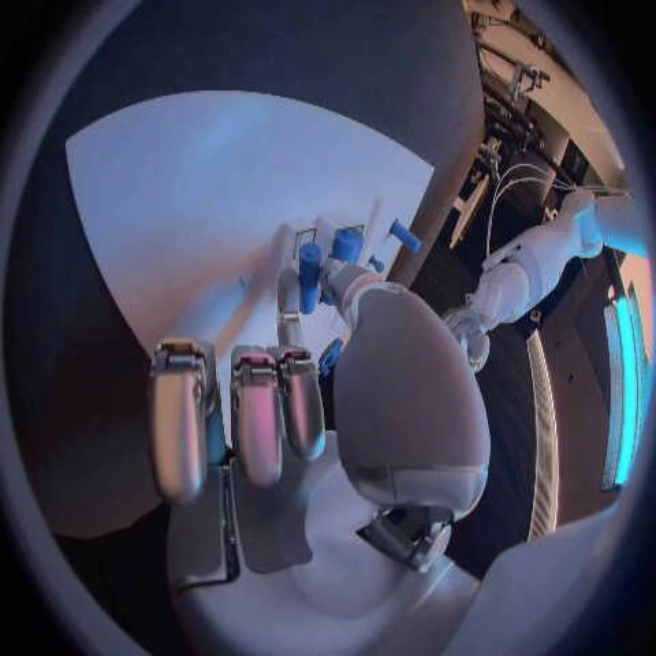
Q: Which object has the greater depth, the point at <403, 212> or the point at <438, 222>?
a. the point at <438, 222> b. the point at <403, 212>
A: a. the point at <438, 222>
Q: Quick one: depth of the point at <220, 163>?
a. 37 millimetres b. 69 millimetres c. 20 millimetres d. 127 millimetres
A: b. 69 millimetres
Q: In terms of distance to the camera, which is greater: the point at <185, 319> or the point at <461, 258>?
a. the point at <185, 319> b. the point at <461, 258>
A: b. the point at <461, 258>
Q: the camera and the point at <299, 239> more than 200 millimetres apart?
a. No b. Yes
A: a. No
